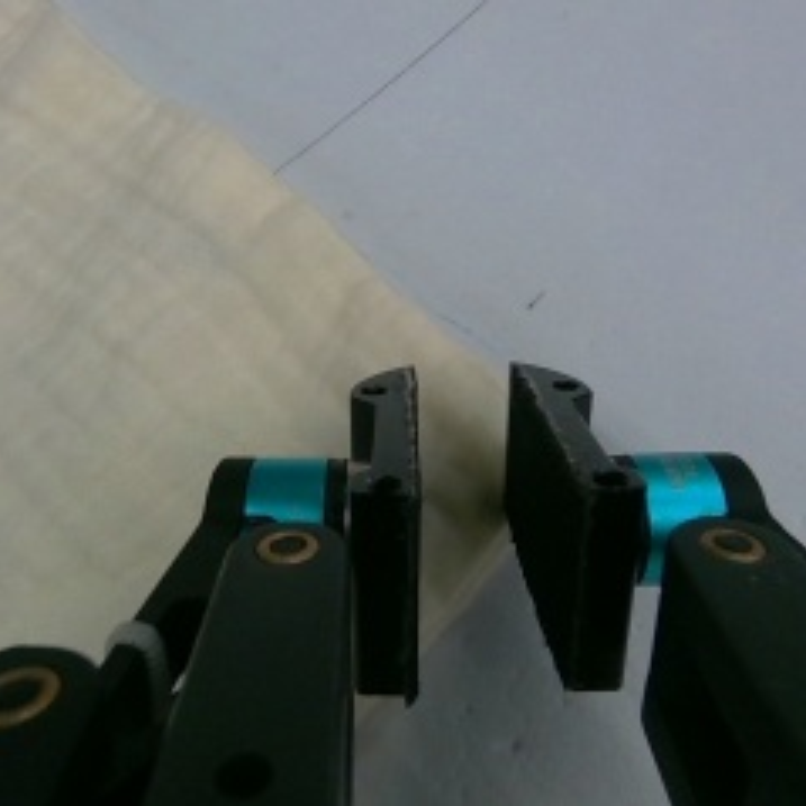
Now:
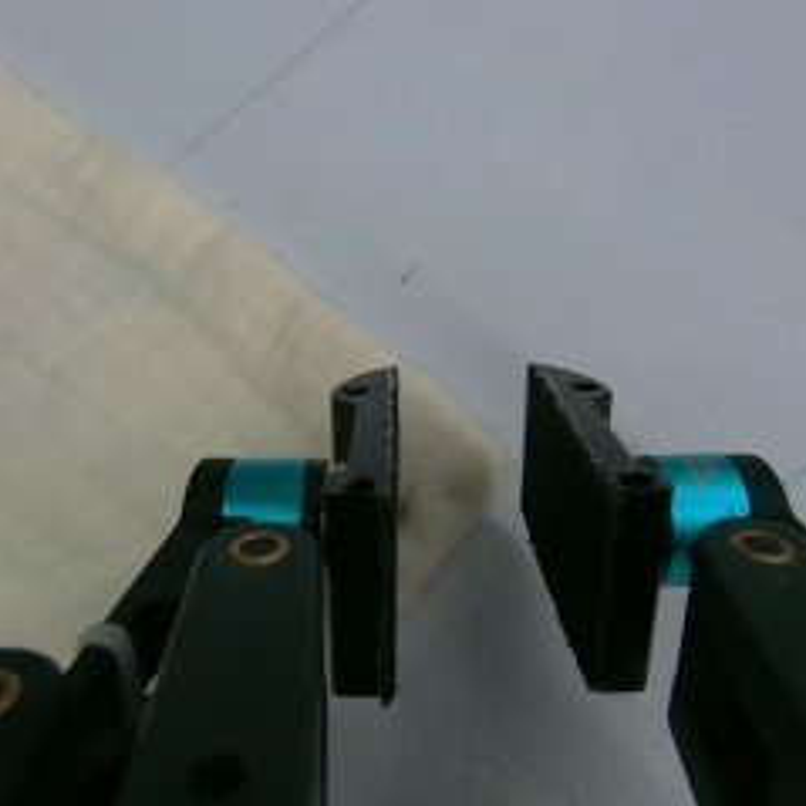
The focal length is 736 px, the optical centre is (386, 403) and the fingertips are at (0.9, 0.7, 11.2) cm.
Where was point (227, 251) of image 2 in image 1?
[294, 224]
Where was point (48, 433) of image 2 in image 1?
[119, 416]
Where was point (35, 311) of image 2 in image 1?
[104, 283]
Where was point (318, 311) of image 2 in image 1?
[382, 295]
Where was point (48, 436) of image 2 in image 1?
[118, 420]
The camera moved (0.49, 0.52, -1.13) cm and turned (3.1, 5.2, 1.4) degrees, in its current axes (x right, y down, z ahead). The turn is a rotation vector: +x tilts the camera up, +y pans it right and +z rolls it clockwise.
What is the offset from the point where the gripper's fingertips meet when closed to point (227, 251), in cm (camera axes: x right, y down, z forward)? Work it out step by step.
Same point in image 1: (294, 224)
Lens distortion: small
Corrected for the turn = (294, 224) rotated by (-3.1, -5.2, -1.4) degrees = (223, 266)
Disparity in y = 266 − 251 = 15 px
Pixels from centre = 266 − 403 = -137 px
Depth = (focal length × move down − pixels from centre × move ahead) / disparity = (736 × 0.52 − (-137) × (-1.13)) / 15 = (382.72 − 154.81) / 15 = 227.91 / 15 = 15.2 cm
Right of the camera = (x − centre x) × depth / focal length = (227 − 386) × 15.2 / 736 = -3.3 cm
Down from the camera = (y − centre y) × depth / focal length = (251 − 403) × 15.2 / 736 = -3.1 cm
Offset = (right, down, depth) − fingertips = (-3.3, -3.1, 15.2) − (0.9, 0.7, 11.2) = (-4.2, -3.8, 4.0) cm
Between the fingers? no
